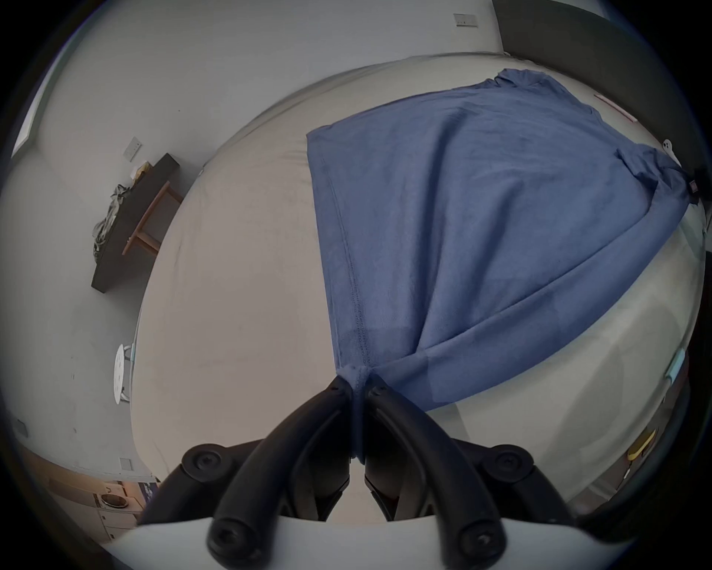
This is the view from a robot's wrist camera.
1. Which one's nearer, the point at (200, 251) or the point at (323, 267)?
point at (323, 267)
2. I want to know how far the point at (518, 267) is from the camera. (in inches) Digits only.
4.9
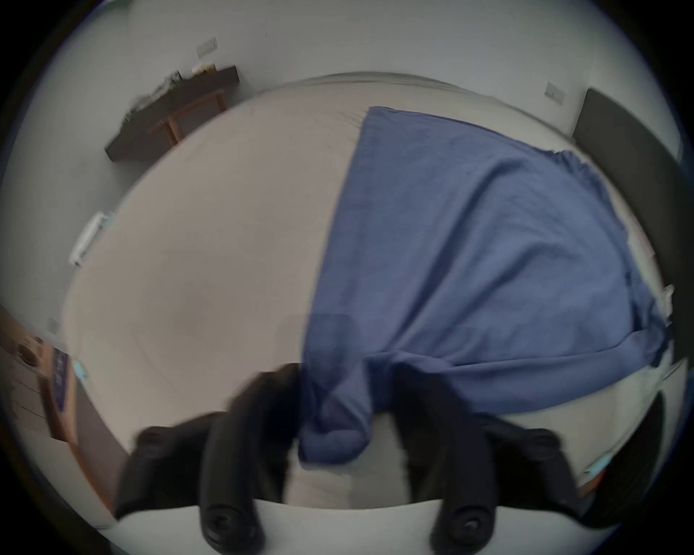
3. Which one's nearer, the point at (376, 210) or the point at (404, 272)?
point at (404, 272)
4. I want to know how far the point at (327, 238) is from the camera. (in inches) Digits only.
6.7
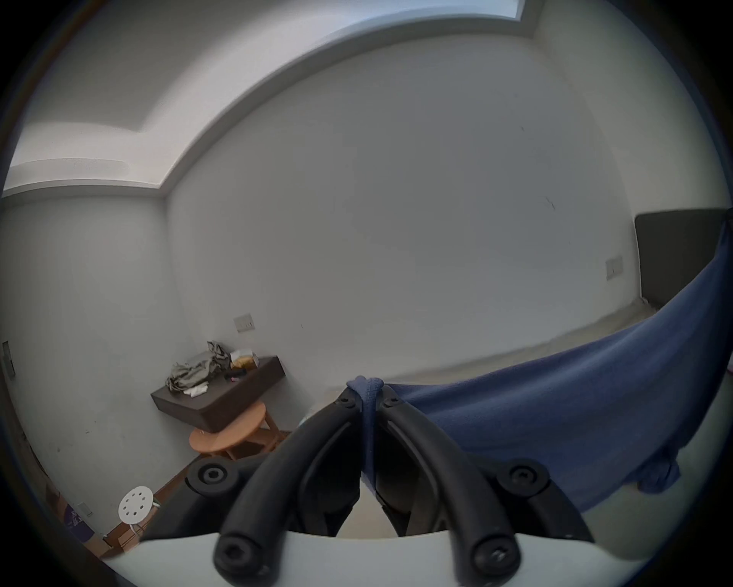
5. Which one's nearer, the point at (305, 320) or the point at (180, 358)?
point at (305, 320)
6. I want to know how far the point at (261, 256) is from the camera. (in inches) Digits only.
43.8
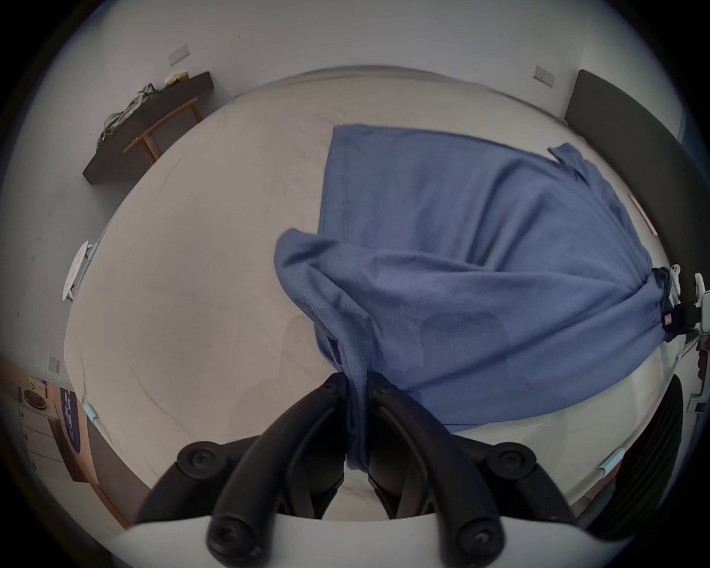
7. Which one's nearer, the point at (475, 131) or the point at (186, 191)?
point at (186, 191)
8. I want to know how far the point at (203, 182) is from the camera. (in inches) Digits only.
9.3
